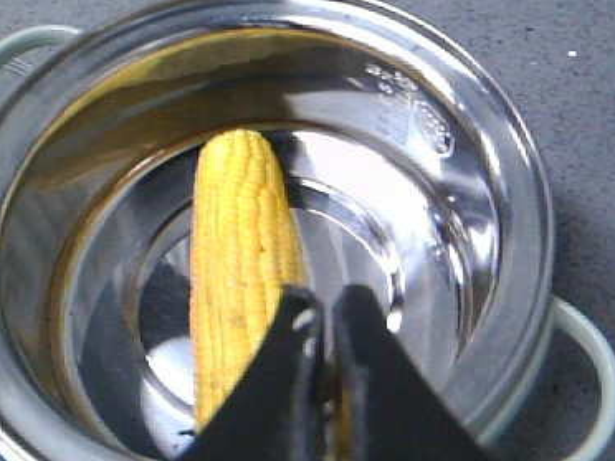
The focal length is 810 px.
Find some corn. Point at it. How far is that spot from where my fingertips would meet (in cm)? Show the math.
Where the fingertips would meet: pixel (326, 346), depth ≈ 11.7 cm
Corn: pixel (243, 235), depth ≈ 35.9 cm
Forward = object depth − fingertip depth = 35.9 − 11.7 = 24.2 cm
Right of the fingertips ≈ -3.5 cm
Down from the fingertips ≈ 1.7 cm
Straight-line distance = √(forward² + right² + down²) = √(24.2² + (-3.5)² + 1.7²) = 24.5 cm
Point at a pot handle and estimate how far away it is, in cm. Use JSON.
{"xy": [35, 37], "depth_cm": 38.8}
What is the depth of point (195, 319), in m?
0.344
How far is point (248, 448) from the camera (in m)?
0.075
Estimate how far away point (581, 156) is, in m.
0.487
